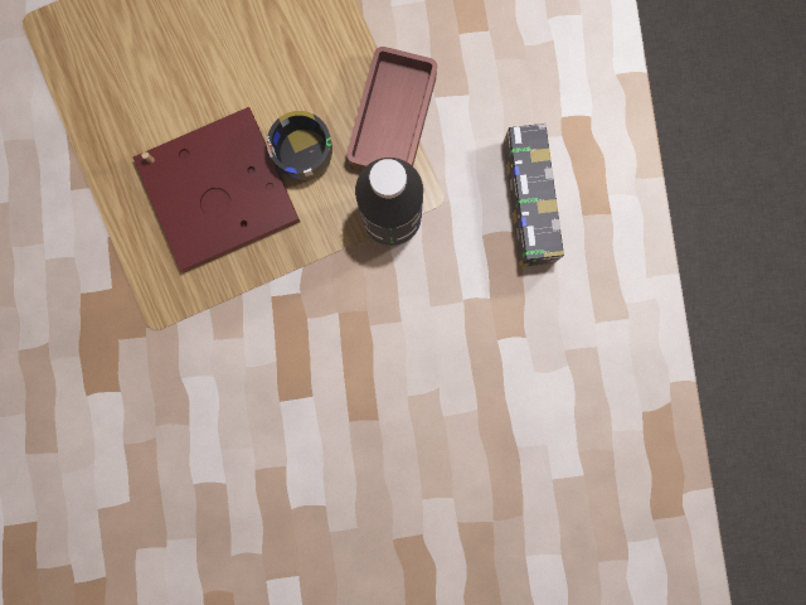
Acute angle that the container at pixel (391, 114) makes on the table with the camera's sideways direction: 75 degrees
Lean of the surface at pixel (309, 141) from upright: 90 degrees
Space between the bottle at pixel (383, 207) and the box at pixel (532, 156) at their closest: 9.2 centimetres
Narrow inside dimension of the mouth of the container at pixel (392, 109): 5.5 centimetres
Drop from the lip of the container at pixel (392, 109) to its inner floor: 2.4 centimetres
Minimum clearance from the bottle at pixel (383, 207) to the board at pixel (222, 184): 6.3 centimetres
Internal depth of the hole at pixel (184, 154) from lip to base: 0.5 centimetres
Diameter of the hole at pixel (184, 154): 1.1 centimetres
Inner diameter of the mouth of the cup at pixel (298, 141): 5.3 centimetres
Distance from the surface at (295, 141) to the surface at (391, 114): 10.2 centimetres
